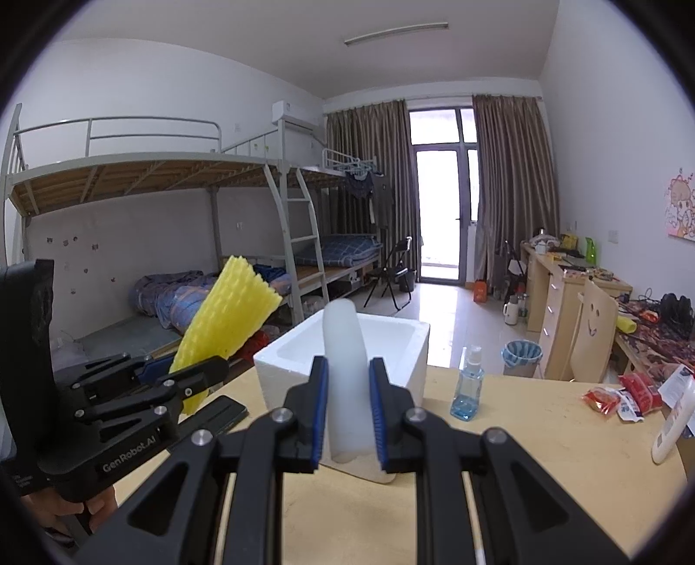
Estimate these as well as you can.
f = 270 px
In this image, the depth of pixel (445, 196) is roughly 3.37 metres.
Between pixel (445, 196) and pixel (282, 167), the distance is 2.46 metres.
The distance between the lens and pixel (552, 320) is 1.35 metres.
